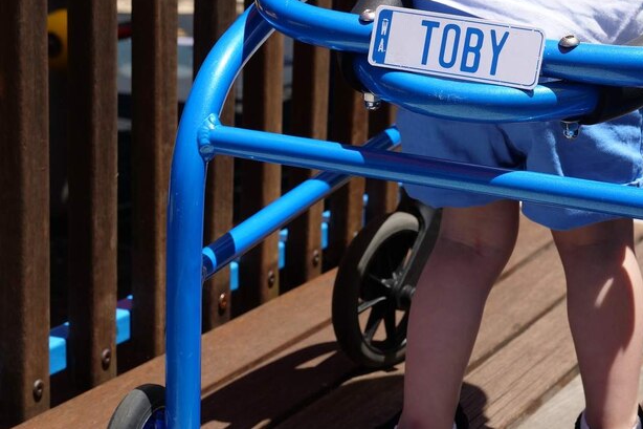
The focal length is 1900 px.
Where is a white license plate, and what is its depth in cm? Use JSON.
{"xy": [456, 46], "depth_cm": 164.1}
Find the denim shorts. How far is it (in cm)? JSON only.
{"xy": [531, 153], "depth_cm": 182.3}
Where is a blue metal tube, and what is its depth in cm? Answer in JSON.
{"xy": [467, 176], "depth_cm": 166.2}
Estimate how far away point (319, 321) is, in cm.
243.3
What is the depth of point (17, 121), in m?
2.023
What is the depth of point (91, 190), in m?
2.158
